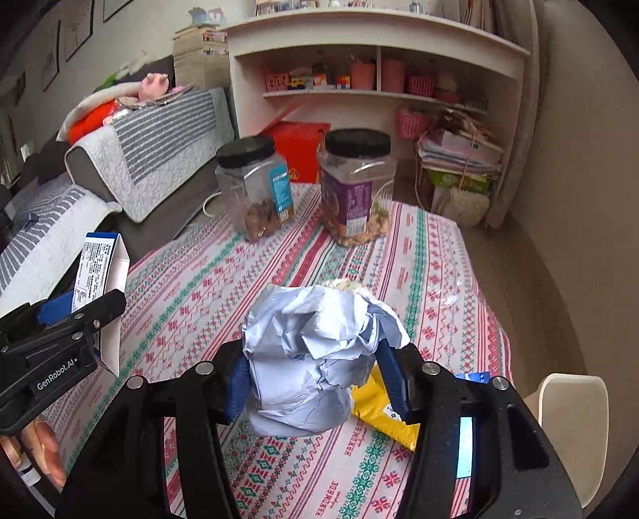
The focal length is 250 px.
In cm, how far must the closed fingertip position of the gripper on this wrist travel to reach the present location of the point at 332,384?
3.9

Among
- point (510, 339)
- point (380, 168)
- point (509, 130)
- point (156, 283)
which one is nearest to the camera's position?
point (380, 168)

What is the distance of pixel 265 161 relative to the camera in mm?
333

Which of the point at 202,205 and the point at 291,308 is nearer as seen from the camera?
the point at 291,308

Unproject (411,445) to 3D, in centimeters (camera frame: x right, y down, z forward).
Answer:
(7.7, 15.5, 15.3)

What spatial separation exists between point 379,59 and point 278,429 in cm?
107.3

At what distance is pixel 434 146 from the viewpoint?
2.366ft

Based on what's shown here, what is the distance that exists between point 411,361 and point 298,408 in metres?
0.054

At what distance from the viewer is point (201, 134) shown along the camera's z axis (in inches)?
31.85

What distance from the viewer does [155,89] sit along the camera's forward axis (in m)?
0.540

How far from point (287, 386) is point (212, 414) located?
3.7 centimetres

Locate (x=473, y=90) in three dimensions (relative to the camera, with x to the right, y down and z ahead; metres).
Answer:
(0.659, -0.729, 0.705)

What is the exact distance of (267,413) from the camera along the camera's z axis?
0.308 ft

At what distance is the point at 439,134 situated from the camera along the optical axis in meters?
0.711

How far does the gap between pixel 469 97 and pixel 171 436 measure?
129.1 cm

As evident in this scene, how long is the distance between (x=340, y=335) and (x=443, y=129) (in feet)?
2.876

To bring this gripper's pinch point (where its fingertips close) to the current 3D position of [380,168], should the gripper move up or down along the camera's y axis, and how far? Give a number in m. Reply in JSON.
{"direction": "up", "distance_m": 0.161}

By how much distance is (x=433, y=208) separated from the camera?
0.876 meters

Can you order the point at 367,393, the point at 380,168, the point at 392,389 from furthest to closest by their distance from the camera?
1. the point at 380,168
2. the point at 367,393
3. the point at 392,389

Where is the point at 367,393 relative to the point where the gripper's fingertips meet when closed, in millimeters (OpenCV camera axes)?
(45, 93, 83)

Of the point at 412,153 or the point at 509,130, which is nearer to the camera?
the point at 509,130

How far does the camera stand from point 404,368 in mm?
76

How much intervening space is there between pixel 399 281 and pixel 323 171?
194mm

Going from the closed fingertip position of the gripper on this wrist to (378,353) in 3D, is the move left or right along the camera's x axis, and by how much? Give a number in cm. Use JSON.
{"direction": "right", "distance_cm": 2.3}

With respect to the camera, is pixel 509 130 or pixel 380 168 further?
pixel 509 130

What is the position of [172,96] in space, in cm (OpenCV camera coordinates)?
(-52.0, -58.2, 60.8)

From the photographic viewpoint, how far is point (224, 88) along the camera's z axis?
877 mm
